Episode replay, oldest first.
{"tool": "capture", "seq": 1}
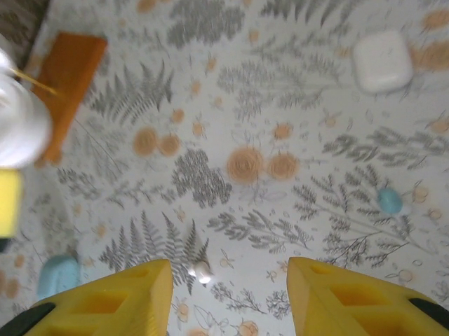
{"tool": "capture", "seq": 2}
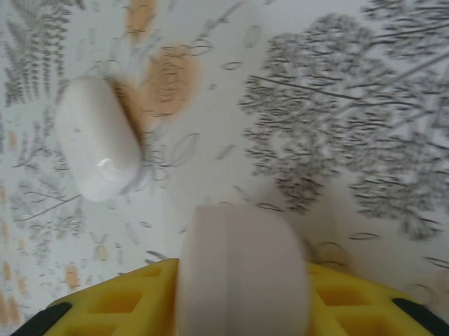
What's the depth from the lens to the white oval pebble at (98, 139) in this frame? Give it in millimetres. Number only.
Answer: 121
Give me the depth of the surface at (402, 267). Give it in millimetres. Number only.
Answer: 75
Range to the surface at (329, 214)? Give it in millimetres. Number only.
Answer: 85
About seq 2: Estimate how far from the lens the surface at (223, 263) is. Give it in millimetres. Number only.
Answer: 66
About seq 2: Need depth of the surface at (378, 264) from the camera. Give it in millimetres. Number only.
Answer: 78
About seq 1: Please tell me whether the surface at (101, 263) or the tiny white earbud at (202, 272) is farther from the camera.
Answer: surface at (101, 263)
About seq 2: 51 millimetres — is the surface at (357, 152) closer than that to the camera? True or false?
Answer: False
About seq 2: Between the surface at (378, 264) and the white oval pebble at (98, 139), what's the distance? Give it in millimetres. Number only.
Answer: 116
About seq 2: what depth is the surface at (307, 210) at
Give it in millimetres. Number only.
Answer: 89
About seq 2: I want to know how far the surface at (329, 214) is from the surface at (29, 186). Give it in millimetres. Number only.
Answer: 236
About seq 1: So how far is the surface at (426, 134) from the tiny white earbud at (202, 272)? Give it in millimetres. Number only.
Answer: 243
